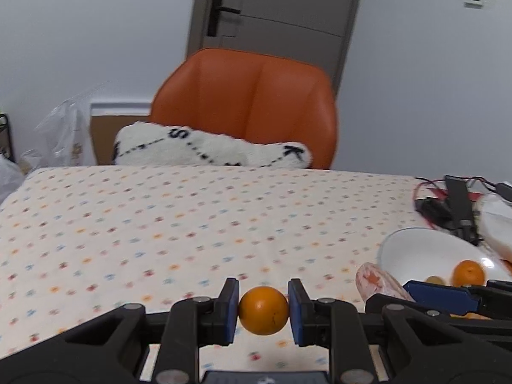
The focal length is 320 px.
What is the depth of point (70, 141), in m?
1.252
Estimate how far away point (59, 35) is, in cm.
114.9
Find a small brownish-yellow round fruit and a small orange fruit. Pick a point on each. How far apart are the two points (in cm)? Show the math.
Small brownish-yellow round fruit: pixel (262, 308), depth ≈ 13.1 cm
Small orange fruit: pixel (467, 273), depth ≈ 30.0 cm
Offset across the image ≈ 23.2 cm
Depth offset = 30.0 - 13.1 = 16.9 cm
Total distance = √(offset across the image² + depth offset²) = √(23.2² + 16.9²) = 28.7 cm
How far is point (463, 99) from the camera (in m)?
0.945
